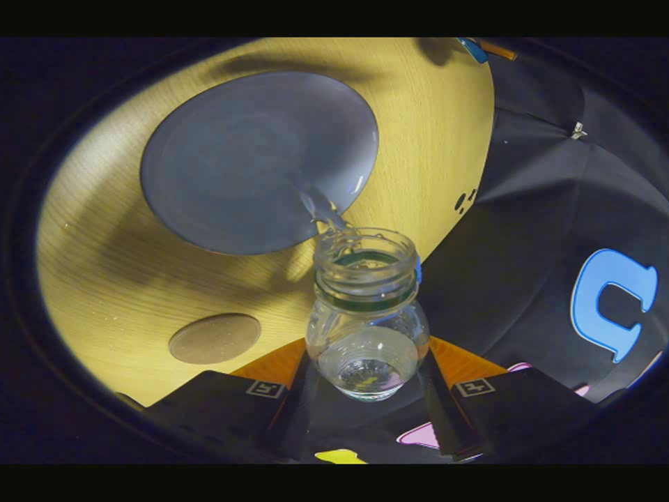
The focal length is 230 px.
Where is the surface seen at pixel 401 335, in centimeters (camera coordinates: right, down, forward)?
(3.0, 4.4, 9.1)

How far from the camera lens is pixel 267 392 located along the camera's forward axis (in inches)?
2.68

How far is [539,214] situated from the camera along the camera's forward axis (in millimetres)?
334

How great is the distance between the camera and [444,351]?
0.098m

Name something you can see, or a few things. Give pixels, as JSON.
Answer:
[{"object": "round brown coaster", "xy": [215, 338]}, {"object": "teacup", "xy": [261, 160]}, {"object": "clear water bottle", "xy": [366, 317]}]

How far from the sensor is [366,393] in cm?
10.1

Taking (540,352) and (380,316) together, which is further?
(540,352)

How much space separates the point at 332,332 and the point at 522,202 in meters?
0.541

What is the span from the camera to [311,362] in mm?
110

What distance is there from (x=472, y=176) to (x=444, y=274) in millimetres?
262

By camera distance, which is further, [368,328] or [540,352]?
[540,352]

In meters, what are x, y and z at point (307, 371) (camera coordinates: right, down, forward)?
(-0.016, 0.068, 0.096)

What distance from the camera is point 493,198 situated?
1.399 ft

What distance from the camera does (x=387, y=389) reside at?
0.317 ft

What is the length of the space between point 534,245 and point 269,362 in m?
0.534

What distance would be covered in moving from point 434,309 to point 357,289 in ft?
1.335

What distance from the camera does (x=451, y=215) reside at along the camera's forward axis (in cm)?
43.8

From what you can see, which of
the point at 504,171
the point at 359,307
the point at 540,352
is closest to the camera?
the point at 359,307
